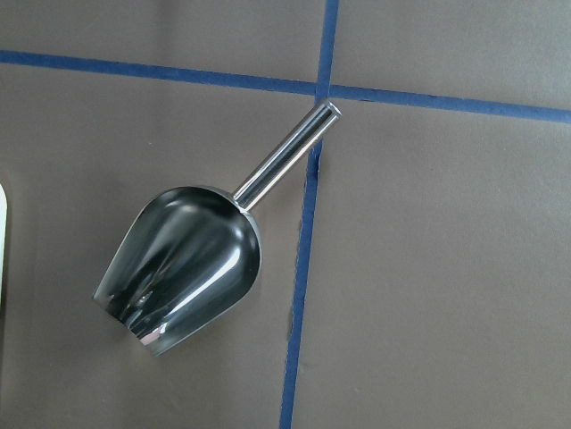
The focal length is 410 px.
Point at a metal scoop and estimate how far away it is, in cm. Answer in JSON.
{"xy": [187, 259], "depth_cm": 30.8}
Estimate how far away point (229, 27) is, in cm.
32.8
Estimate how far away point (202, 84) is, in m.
0.331
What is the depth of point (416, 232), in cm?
34.1
